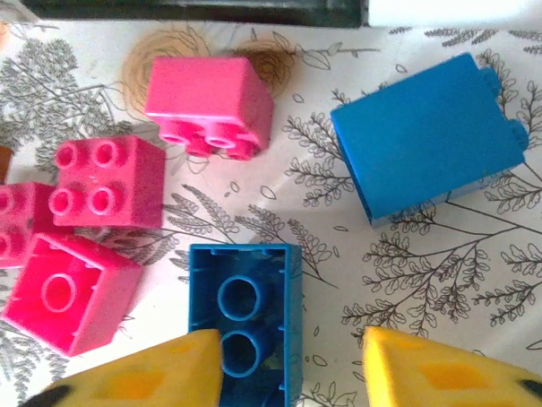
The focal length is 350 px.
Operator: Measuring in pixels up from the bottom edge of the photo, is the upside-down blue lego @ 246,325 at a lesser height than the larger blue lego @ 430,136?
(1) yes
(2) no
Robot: (1)
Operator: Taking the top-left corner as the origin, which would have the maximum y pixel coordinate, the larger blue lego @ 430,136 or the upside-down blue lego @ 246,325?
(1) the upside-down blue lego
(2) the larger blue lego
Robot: (1)
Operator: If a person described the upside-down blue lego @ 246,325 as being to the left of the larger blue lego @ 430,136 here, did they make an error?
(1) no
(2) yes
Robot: (1)
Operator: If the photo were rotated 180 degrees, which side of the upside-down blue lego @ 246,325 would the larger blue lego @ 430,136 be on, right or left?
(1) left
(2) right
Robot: (1)
